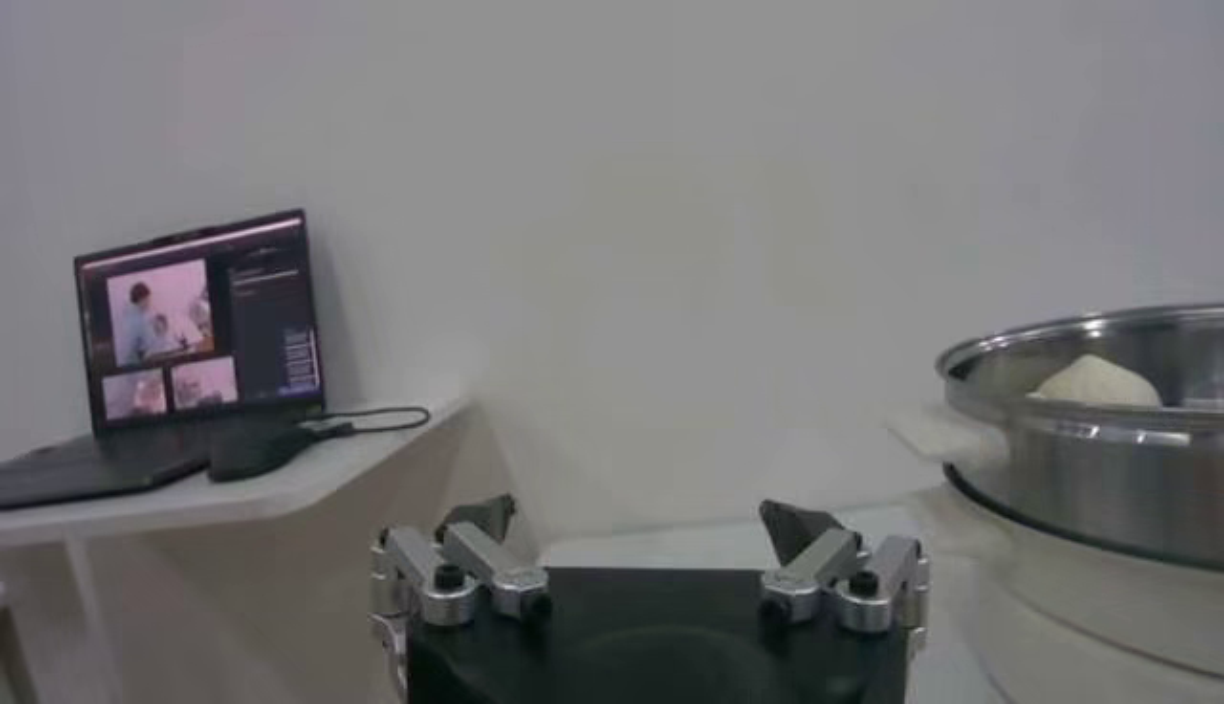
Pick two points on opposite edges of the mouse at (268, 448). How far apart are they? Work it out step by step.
Actual size ≈ 10.7 cm
Edge pixels: (210, 460), (325, 437)
Apparent size = √((325 − 210)² + (460 − 437)²) = 117 px
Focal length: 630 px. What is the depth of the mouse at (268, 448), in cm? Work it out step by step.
Depth = focal length × actual size ÷ apparent size = 630 × 10.7 ÷ 117 = 57.6 cm
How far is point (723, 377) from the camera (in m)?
0.747
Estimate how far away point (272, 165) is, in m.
0.828
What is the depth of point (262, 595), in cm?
92.3
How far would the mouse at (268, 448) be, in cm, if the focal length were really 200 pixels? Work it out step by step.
Depth = focal length × actual size ÷ apparent size = 200 × 10.7 ÷ 117 = 18.3 cm
